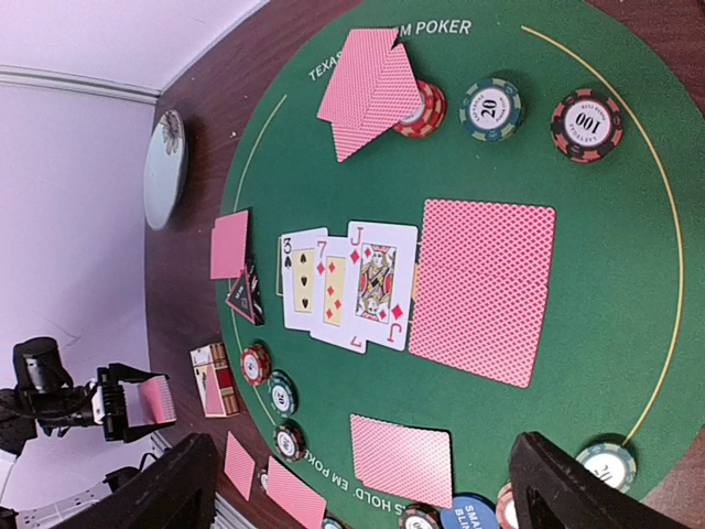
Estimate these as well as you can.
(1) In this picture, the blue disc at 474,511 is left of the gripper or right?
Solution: Right.
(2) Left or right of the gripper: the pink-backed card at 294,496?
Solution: Left.
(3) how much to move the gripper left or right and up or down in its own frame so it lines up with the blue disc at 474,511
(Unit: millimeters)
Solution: 79 millimeters right, then 158 millimeters down.
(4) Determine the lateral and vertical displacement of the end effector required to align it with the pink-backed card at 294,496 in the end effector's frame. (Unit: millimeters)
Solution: 70 millimeters left, then 281 millimeters down.
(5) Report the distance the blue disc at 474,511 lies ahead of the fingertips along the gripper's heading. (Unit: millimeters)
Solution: 63 millimeters.
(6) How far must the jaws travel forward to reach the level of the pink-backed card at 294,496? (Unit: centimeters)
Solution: 15 centimeters.
